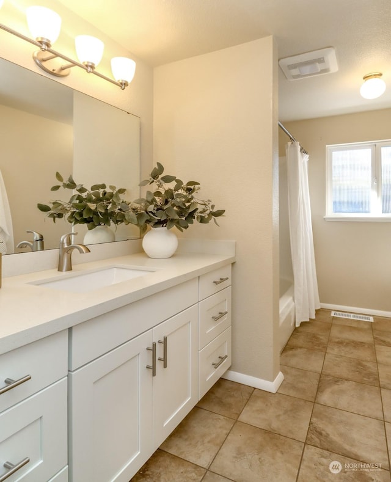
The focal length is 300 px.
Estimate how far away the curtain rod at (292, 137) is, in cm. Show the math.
Opposite edges: (277, 122), (306, 154)
Physical span ~ 39.2 cm
Apparent span = sqrt((306 - 277)**2 + (154 - 122)**2) = 43 px
Depth = focal length * physical span / apparent span = 300 * 39.2 / 43 = 273.5 cm
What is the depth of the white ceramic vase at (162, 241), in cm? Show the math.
Opposite edges: (142, 243), (178, 243)
Physical span ~ 21.3 cm
Apparent span = 178 - 142 = 36 px
Depth = focal length * physical span / apparent span = 300 * 21.3 / 36 = 177.5 cm
